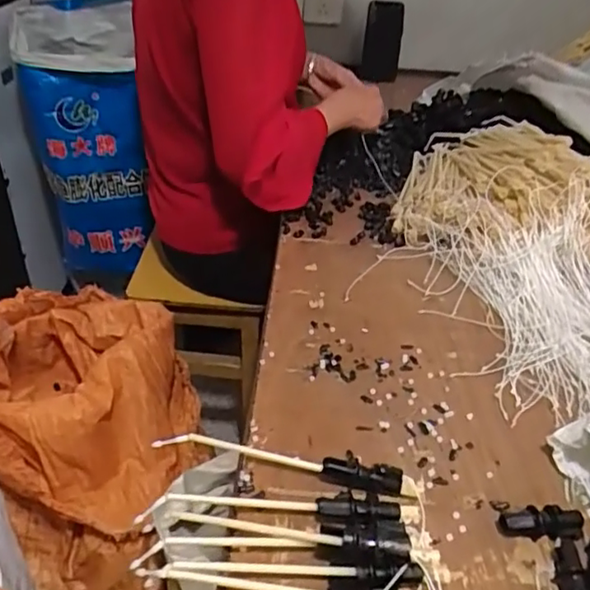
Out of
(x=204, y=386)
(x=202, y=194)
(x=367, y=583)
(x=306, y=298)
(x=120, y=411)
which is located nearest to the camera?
(x=367, y=583)

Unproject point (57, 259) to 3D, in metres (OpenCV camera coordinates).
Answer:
(-0.551, -0.081, 1.429)

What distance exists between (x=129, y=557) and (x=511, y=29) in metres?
1.213

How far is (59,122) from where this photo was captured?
1150mm

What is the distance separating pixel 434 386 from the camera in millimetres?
627

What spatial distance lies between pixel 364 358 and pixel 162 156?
47.2 cm

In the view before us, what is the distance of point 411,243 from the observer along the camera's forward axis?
2.734 feet

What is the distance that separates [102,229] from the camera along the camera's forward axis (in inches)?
50.43

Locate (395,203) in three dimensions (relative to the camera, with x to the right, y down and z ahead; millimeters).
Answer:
(148, -135, 914)

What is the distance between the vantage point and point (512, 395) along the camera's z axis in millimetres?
616

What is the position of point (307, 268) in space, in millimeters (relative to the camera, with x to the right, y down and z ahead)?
(16, -34, 788)

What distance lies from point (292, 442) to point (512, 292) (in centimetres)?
34.9

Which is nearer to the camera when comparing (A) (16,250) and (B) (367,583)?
(B) (367,583)

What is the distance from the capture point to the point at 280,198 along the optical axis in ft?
2.749

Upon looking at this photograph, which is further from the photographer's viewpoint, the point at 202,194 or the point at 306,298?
the point at 202,194

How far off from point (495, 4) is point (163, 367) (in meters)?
0.981

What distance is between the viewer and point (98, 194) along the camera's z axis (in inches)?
48.93

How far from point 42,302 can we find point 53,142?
36.3cm

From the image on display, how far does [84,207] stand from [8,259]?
0.375m

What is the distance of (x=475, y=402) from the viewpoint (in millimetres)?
609

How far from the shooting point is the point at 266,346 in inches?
25.62

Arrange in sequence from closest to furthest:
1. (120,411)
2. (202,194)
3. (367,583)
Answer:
(367,583) → (120,411) → (202,194)
